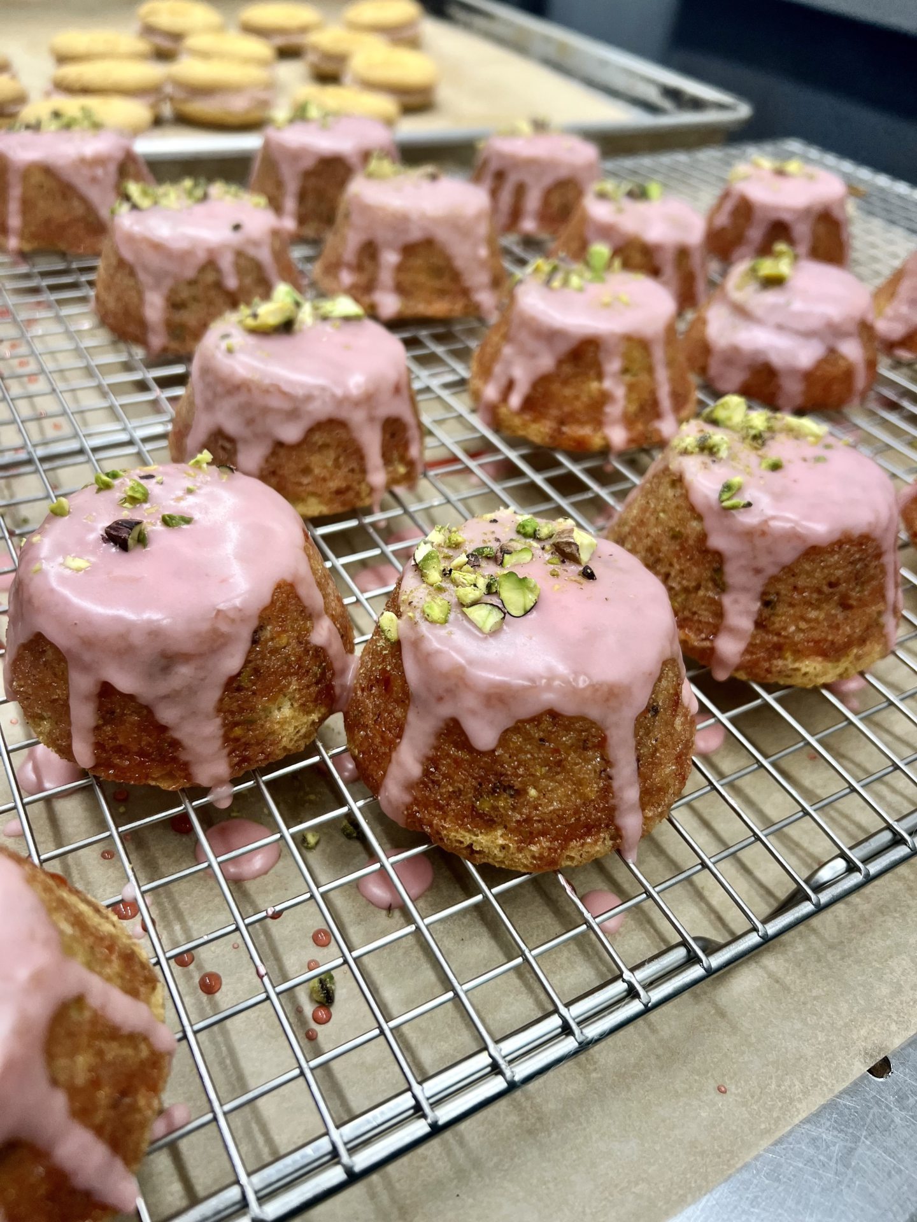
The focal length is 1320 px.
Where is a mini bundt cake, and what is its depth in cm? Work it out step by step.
Position in the image: (523, 695)
Edges: (472, 519), (572, 864)
Apparent size = sqrt((572 - 472)^2 + (864 - 519)^2) = 359 px
Physical size ≈ 7.4 cm
Depth = focal length * physical size / apparent size = 1320 * 7.4 / 359 = 27.2 cm
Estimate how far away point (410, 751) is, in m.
0.27
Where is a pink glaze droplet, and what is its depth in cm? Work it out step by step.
Position in the image: (236, 841)
Edges: (204, 834), (275, 864)
Apparent size = sqrt((275 - 204)^2 + (864 - 834)^2) = 77 px
Physical size ≈ 1.7 cm
Depth = focal length * physical size / apparent size = 1320 * 1.7 / 77 = 29.1 cm
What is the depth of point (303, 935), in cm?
27.6
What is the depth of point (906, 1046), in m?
0.27
